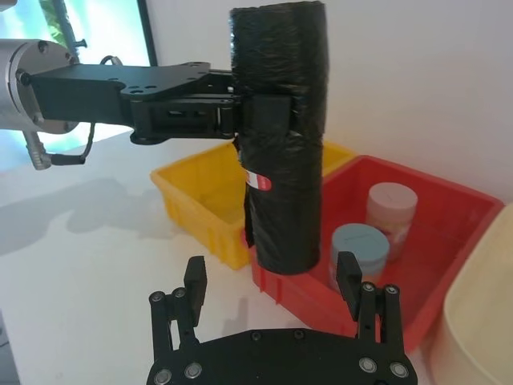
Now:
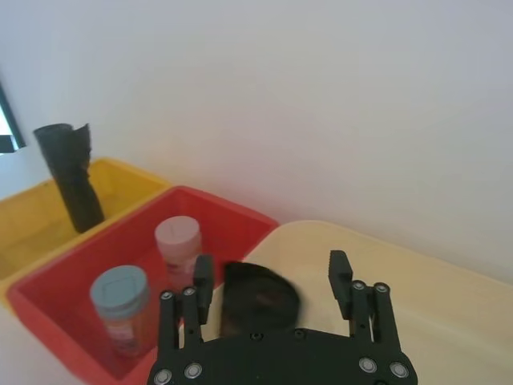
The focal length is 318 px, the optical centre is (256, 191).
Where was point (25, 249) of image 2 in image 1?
[209, 203]
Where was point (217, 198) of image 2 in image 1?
[413, 170]
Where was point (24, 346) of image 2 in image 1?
[239, 290]
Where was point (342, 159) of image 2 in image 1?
out of view
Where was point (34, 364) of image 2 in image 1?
[254, 307]
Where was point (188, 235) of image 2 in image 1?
[408, 203]
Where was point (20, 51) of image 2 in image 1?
[187, 24]
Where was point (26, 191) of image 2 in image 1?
[213, 148]
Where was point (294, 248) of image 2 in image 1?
out of view
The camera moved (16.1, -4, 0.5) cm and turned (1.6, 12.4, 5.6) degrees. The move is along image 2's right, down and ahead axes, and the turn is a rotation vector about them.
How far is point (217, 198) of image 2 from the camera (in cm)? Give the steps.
In image 1: (413, 170)
Lens distortion: small
Corrected for the turn = (413, 170) rotated by (-1.6, -12.4, -5.6) degrees = (332, 169)
Shift in x = 332 - 217 = 115 px
Pixels from centre = 332 - 256 = 76 px
Depth = (focal length * move right - pixels from centre * move ahead) / shift = (318 * 16.1 - 76 * 0.5) / 115 = (5119.8 - 38) / 115 = 5081.8 / 115 = 44.2 cm
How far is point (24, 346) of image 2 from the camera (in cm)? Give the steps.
In image 1: (239, 290)
Lens distortion: small
Corrected for the turn = (239, 290) rotated by (-1.6, -12.4, -5.6) degrees = (178, 308)
Shift in x = 178 - 24 = 154 px
Pixels from centre = 178 - 256 = -78 px
Depth = (focal length * move right - pixels from centre * move ahead) / shift = (318 * 16.1 - (-78) * 0.5) / 154 = (5119.8 - (-39)) / 154 = 5158.8 / 154 = 33.5 cm
